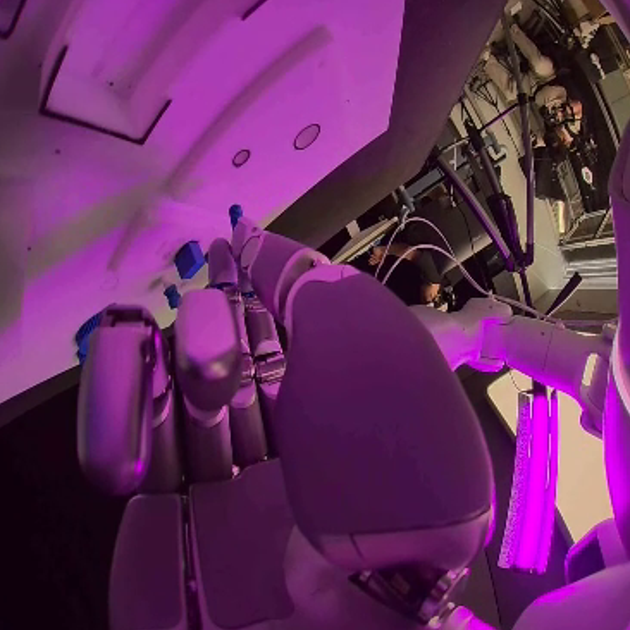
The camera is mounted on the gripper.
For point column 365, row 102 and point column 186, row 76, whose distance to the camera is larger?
point column 365, row 102
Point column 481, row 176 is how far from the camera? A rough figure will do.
57 cm
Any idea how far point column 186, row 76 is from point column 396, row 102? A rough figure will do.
21 cm
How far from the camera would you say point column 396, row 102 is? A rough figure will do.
19 cm
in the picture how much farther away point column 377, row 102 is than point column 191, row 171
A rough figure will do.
6 cm
